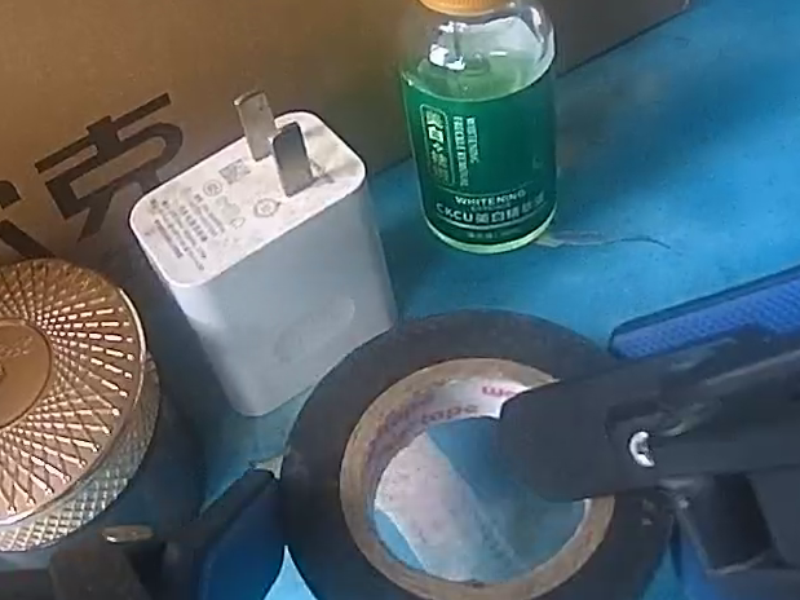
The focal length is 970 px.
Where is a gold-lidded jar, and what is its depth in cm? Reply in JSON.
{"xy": [20, 406], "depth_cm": 15.6}
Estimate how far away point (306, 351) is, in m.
0.20
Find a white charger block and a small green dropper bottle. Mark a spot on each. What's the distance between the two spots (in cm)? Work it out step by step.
White charger block: at (278, 277), depth ≈ 17.9 cm
Small green dropper bottle: at (480, 38), depth ≈ 18.2 cm
Offset in the image plane ≈ 6.0 cm
Depth offset = 18.2 - 17.9 = 0.3 cm
Straight-line distance = √(offset in the image plane² + depth offset²) = √(6.0² + 0.3²) = 6.0 cm
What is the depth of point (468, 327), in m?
0.17
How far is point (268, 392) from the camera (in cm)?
19.9
